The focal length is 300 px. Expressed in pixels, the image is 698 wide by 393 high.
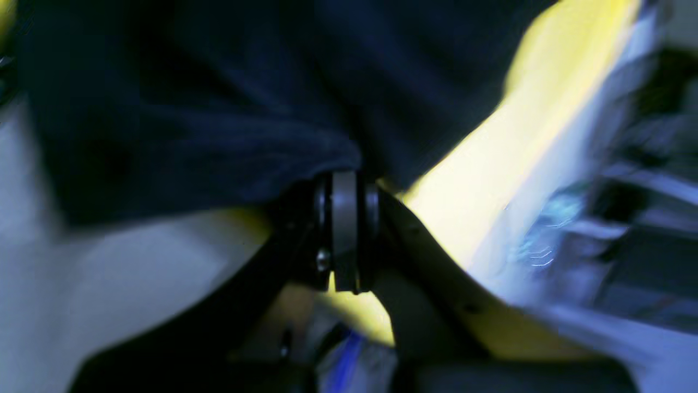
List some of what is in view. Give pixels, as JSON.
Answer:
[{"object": "T-shirt", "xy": [191, 98]}]

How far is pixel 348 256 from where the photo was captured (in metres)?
0.096

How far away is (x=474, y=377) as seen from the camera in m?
0.037

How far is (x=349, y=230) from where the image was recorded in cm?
9.4

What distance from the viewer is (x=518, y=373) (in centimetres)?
3.7
